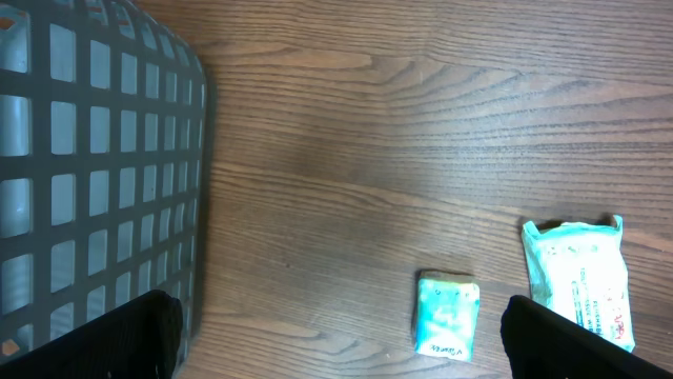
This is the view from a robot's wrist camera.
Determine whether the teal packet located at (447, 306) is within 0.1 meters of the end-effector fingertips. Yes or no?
no

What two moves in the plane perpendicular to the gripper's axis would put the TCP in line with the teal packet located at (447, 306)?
0.099 meters right; 0.156 meters down

